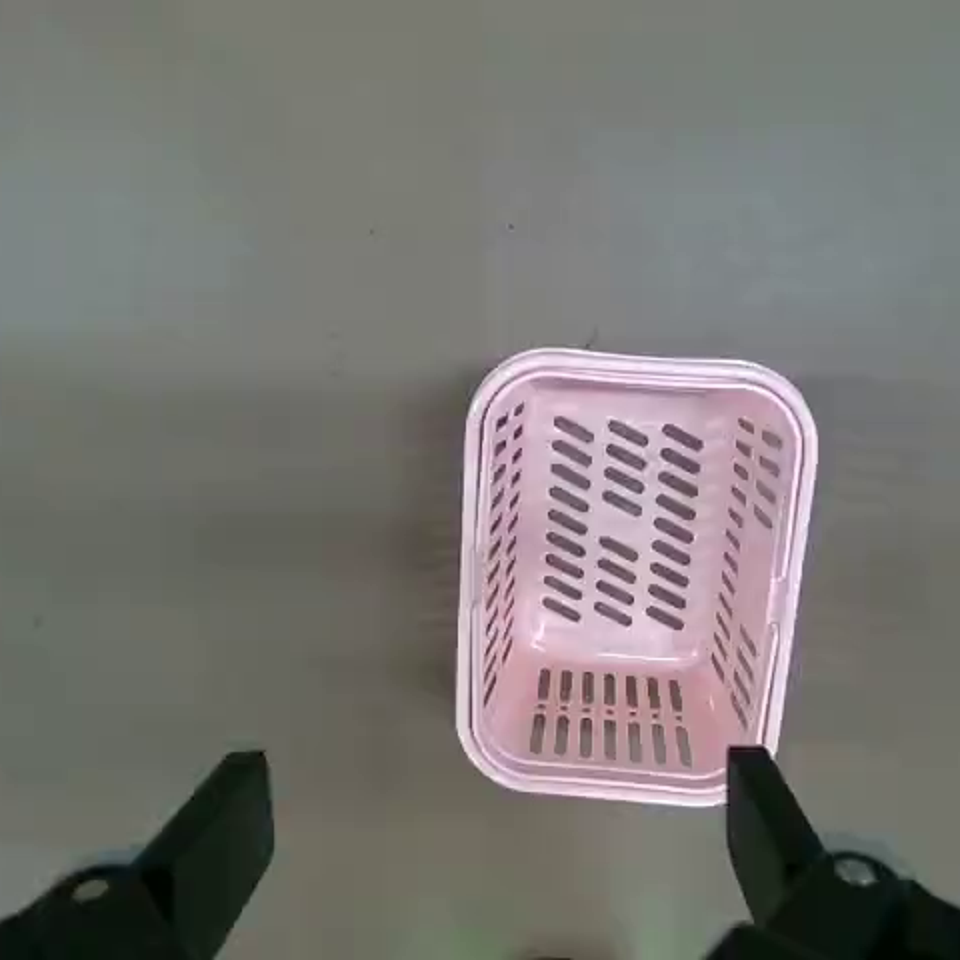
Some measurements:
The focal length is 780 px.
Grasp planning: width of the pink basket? around 20cm
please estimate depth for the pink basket around 60cm
